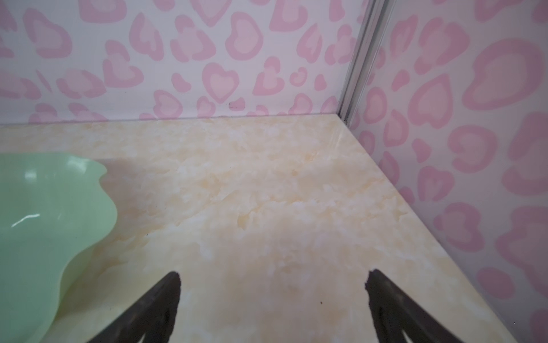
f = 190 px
[request] Would you say the glossy pale mint-green wavy-rimmed bowl located at x=74, y=208 is left or right of the gripper?
A: left B: right
[reply] A
[request] How far does the arm still need to advance before the fingertips are even with the glossy pale mint-green wavy-rimmed bowl located at x=74, y=208?
A: 11 centimetres B: 21 centimetres
[reply] A
